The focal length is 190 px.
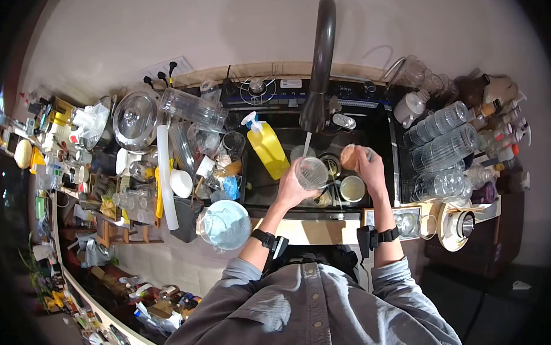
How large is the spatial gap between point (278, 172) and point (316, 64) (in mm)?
470

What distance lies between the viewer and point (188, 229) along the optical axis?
1.707 feet

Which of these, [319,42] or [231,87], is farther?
[231,87]

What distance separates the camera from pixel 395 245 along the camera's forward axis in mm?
325

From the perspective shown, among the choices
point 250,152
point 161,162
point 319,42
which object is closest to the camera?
point 319,42

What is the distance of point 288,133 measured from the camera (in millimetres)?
881

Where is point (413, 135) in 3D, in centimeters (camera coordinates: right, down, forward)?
(43.2, -11.2, 47.1)

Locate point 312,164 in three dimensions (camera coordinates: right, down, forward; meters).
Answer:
(0.104, -0.021, 0.526)

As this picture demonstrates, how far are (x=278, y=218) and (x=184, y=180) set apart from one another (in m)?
0.281

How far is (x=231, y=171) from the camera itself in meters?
0.615

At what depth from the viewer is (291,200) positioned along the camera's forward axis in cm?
46.1

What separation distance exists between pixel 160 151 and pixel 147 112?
0.270 meters

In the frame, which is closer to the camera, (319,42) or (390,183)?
(319,42)

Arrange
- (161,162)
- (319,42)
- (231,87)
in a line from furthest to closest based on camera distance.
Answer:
(231,87) > (161,162) > (319,42)

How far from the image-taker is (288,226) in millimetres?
523

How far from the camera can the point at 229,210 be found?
513mm

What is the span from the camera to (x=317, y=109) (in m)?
0.301

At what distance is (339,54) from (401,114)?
0.283 meters

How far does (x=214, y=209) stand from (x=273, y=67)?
460 mm

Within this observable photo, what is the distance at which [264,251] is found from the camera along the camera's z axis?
386 millimetres

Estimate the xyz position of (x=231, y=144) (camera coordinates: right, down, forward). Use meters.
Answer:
(-0.149, -0.093, 0.625)

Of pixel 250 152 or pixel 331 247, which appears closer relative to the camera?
pixel 331 247

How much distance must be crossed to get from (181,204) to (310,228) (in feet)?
1.292
